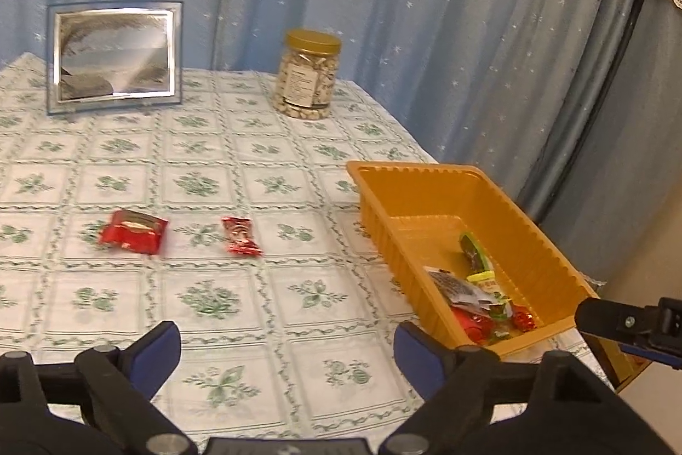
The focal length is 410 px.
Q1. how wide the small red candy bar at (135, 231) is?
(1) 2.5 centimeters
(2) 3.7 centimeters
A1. (2)

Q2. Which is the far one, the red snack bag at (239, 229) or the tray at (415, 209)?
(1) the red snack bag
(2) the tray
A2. (2)

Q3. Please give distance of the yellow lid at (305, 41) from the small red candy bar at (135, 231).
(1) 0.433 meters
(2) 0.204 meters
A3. (1)

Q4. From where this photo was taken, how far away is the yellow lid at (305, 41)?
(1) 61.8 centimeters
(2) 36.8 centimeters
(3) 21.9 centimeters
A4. (1)

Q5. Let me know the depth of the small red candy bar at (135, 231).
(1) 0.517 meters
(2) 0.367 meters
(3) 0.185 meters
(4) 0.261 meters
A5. (2)

